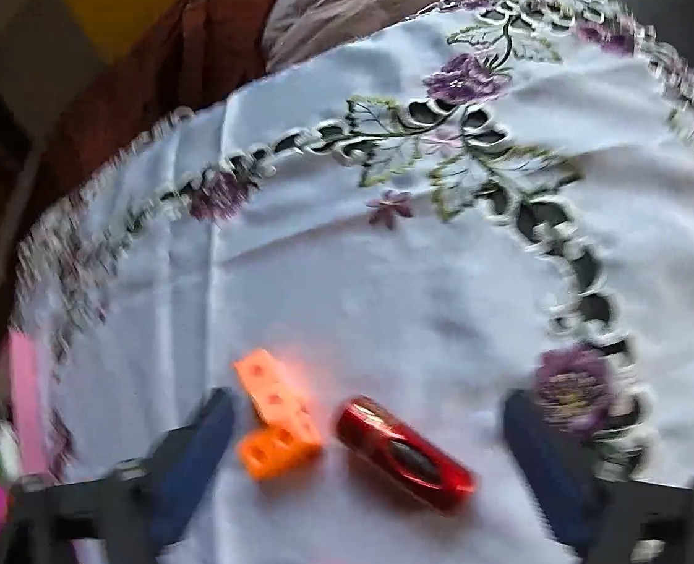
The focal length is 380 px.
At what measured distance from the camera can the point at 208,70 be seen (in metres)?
0.47

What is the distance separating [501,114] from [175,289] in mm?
259

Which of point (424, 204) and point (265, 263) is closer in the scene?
point (424, 204)

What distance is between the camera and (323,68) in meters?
0.30

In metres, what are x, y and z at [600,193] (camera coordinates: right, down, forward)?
(0.144, -0.052, 0.178)

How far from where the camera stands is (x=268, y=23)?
1.470 feet

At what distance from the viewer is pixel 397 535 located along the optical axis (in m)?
0.15

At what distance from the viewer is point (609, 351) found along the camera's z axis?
14.7cm

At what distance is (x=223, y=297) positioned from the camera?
0.793 feet

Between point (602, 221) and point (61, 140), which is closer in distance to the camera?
point (602, 221)

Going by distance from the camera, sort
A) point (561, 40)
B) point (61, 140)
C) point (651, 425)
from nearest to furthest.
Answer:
point (651, 425), point (561, 40), point (61, 140)

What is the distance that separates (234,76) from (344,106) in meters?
0.30

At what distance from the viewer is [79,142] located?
55.5 cm

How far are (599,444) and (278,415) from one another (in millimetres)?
154

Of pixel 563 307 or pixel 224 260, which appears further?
pixel 224 260

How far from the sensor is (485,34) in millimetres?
258

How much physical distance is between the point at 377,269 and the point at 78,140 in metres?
0.69

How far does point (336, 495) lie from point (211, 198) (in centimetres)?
23.1

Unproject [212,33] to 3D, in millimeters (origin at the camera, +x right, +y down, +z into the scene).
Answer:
(-199, -359, 440)

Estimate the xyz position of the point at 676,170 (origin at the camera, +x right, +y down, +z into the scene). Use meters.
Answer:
(0.202, -0.070, 0.161)

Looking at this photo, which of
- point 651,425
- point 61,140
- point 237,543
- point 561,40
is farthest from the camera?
point 61,140

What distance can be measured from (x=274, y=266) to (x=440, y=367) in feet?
0.39

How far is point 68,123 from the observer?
0.59 meters
